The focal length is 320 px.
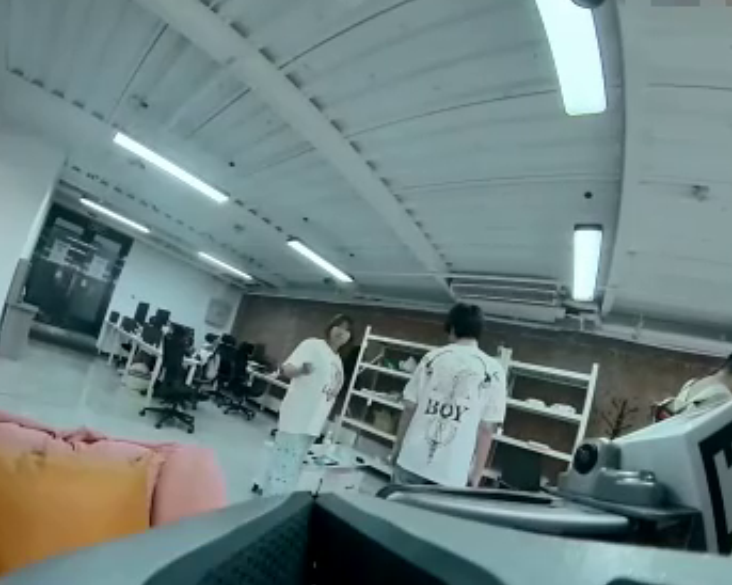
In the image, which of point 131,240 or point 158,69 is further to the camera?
point 131,240

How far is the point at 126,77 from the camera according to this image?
6.671 ft

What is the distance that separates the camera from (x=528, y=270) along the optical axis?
12.342ft

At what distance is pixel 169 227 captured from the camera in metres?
4.743

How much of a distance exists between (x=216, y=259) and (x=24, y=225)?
2.923 meters

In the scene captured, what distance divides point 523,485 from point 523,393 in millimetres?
1270

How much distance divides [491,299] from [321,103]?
3.006 meters

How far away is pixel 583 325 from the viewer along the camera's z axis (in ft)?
12.129

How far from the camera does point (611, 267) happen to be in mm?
2677

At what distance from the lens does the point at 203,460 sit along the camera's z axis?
621mm

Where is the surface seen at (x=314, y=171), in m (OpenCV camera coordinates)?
(-0.471, -1.177, 3.063)

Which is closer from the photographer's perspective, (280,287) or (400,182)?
(400,182)

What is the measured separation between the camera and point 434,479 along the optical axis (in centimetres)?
135.4

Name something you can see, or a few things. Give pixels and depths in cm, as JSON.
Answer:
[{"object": "cushion", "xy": [33, 507], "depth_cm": 30.7}]

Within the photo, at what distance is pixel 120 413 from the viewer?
269.4cm

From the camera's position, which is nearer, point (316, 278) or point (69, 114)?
point (69, 114)

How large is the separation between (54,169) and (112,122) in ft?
4.362

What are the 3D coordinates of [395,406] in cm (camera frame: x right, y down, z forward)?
(43.5, 154.6, 424.8)
